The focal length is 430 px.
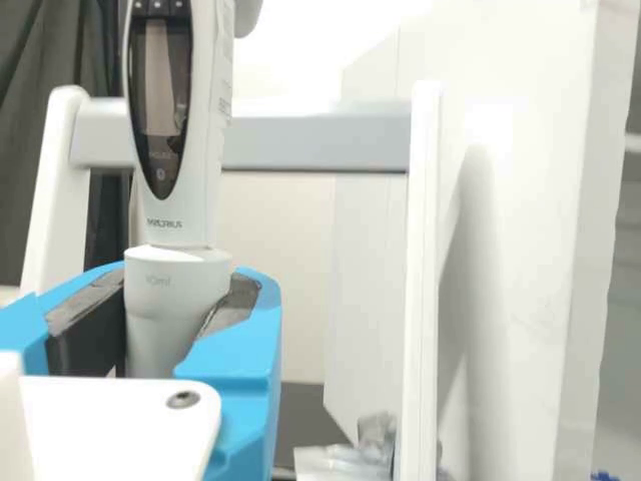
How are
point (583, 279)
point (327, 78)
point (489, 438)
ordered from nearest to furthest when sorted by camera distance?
1. point (583, 279)
2. point (489, 438)
3. point (327, 78)

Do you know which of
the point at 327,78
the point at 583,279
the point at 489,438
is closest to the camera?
the point at 583,279

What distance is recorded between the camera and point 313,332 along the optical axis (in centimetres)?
115.3

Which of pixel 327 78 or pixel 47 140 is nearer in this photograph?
pixel 47 140

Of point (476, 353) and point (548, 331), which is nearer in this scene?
point (548, 331)

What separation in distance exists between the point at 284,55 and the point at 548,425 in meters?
1.063

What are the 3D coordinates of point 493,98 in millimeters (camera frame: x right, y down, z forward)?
(117, -98, 305)

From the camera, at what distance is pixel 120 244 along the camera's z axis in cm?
122.5

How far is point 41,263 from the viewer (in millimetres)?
317

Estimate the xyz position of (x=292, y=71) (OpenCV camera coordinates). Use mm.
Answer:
(-81, -431, 1118)

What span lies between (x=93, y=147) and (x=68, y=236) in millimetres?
70

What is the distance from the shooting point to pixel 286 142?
12.16 inches

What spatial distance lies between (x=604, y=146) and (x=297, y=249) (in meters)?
0.935

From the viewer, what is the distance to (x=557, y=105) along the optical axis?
10.10 inches

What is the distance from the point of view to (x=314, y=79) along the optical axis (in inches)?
43.58

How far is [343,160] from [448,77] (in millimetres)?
123

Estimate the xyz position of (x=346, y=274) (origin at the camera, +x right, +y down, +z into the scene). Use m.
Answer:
(0.027, 0.042, 0.539)

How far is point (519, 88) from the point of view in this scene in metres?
0.283

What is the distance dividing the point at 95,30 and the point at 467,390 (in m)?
1.164

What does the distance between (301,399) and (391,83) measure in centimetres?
54.0

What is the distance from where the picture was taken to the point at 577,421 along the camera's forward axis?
0.859 feet

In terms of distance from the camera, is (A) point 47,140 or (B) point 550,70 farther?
(A) point 47,140

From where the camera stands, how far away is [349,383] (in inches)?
19.97
